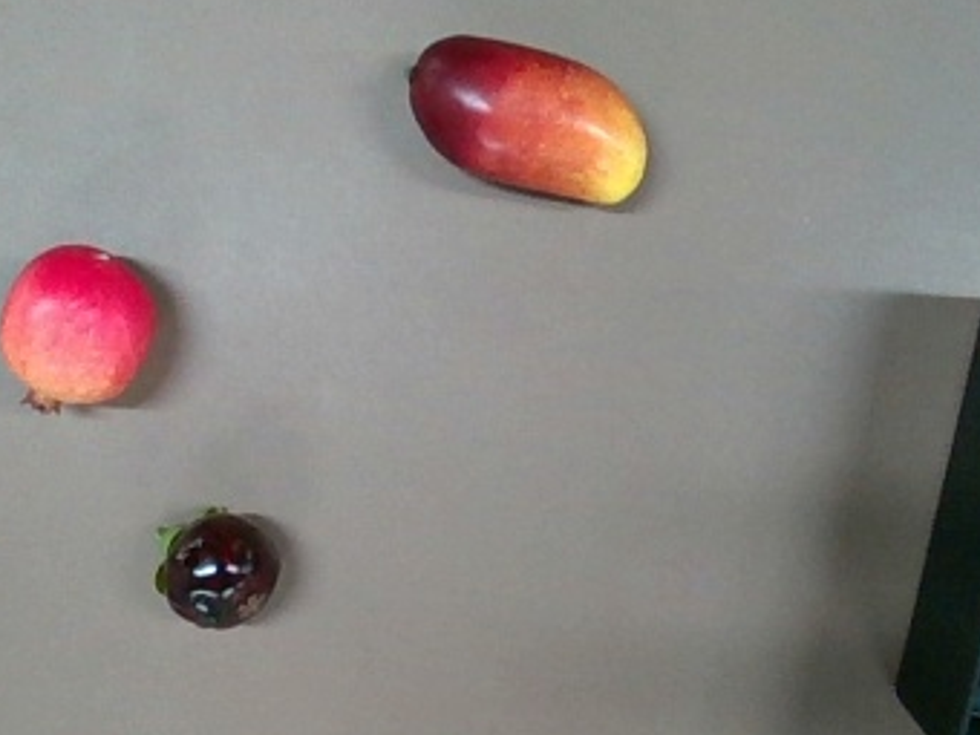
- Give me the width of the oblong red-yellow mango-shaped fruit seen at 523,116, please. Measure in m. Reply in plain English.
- Side to side, the width of the oblong red-yellow mango-shaped fruit seen at 523,116 is about 0.062 m.
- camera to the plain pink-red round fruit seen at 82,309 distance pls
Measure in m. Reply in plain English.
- The plain pink-red round fruit seen at 82,309 lies at roughly 0.536 m from the camera.
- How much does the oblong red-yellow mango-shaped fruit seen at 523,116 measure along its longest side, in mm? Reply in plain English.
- End to end, the oblong red-yellow mango-shaped fruit seen at 523,116 spans about 116 mm.
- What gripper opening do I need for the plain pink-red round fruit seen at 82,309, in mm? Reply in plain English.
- The breadth of the plain pink-red round fruit seen at 82,309 is about 72 mm.
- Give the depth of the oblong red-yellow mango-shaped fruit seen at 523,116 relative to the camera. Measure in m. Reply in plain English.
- Along the camera's viewing axis, the oblong red-yellow mango-shaped fruit seen at 523,116 is 0.523 m out.
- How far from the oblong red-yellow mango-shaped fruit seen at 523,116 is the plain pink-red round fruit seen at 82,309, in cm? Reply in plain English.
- Measured point to point, the plain pink-red round fruit seen at 82,309 and the oblong red-yellow mango-shaped fruit seen at 523,116 are 22.9 cm apart.
